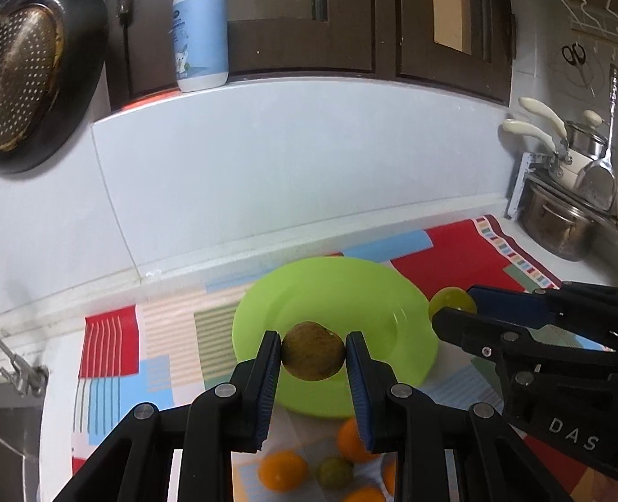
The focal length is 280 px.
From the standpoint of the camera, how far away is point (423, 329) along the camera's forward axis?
27.0 centimetres

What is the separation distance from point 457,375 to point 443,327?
0.545 feet

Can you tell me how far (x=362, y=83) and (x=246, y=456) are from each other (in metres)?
0.409

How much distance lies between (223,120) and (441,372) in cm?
34.8

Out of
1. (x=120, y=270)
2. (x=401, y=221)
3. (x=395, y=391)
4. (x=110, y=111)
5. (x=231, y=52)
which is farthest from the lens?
(x=401, y=221)

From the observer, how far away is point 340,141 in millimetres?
323

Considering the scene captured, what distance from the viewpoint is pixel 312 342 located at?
10.9cm

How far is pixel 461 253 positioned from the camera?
1.322ft

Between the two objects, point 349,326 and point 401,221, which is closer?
point 349,326

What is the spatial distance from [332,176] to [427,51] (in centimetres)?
29.8

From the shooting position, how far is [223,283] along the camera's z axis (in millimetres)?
341

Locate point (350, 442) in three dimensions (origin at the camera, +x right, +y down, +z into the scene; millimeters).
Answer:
(30, 139, 165)

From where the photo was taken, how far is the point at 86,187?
22.9cm

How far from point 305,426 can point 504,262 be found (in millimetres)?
410

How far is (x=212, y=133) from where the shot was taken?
26.3 cm

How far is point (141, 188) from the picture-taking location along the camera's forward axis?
0.856ft

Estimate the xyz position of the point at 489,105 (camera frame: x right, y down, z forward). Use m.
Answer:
(0.323, -0.272, 0.371)

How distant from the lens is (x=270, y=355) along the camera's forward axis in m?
0.104

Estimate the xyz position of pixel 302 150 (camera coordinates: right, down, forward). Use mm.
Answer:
(-8, -120, 313)

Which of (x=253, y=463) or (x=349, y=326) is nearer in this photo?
(x=253, y=463)

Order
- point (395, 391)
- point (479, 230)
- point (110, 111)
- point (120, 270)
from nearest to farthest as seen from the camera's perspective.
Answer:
point (395, 391), point (110, 111), point (120, 270), point (479, 230)

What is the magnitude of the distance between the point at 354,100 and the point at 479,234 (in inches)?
13.40

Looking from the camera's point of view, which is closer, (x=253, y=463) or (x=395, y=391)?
(x=395, y=391)
